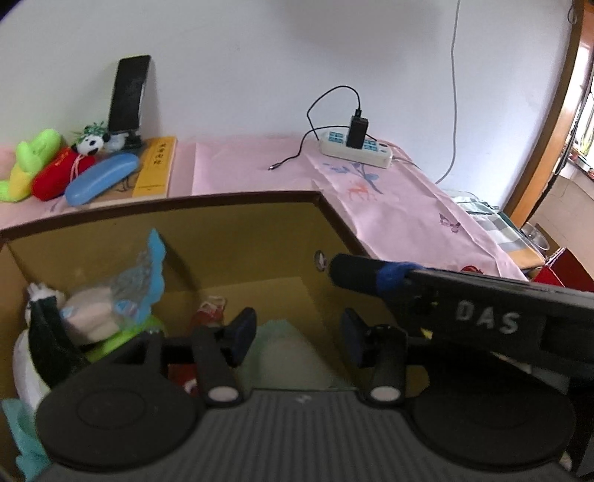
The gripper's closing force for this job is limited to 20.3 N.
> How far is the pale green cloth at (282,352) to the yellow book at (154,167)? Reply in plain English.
Roughly 39.5 cm.
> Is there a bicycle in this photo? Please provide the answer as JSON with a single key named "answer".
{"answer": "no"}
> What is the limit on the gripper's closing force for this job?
The closing force is limited to 20.3 N.
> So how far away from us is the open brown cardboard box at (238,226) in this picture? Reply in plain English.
Close to 23.8 cm.
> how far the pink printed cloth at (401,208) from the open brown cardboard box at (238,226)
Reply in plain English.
About 33.5 cm, straight-line.
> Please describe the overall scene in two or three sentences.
A dark gripper is positioned in front of an open box that holds several assorted items, some of which appear to be wrapped in plastic. Behind the box, a surface covered with a pink cloth holds colourful soft toys, a blue case, a phone-like device standing upright and a power strip with a cable. A pale wall forms the background, with a wooden frame at the right.
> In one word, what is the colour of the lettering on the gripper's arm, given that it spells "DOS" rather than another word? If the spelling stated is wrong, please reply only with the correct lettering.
DAS
